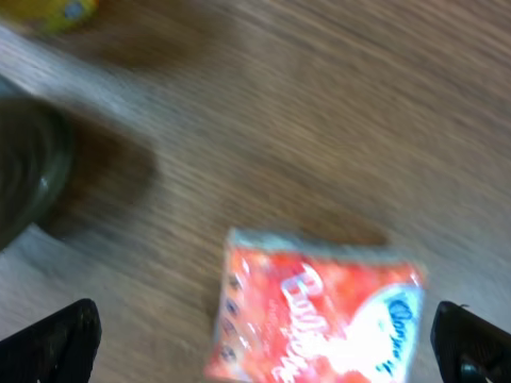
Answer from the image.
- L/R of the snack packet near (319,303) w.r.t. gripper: right
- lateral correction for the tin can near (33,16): left
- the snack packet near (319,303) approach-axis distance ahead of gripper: 1.5 cm
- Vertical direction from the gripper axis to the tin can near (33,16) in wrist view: up
